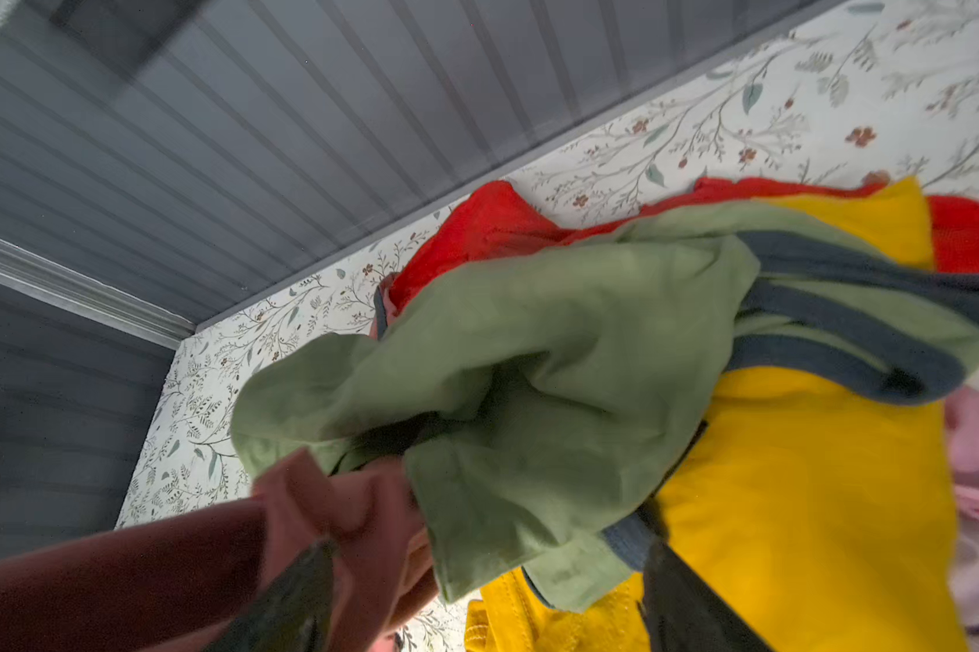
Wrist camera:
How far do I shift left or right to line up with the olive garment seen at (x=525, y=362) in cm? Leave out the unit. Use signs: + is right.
1.8
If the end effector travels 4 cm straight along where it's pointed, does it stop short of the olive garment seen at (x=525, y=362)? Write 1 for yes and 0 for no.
1
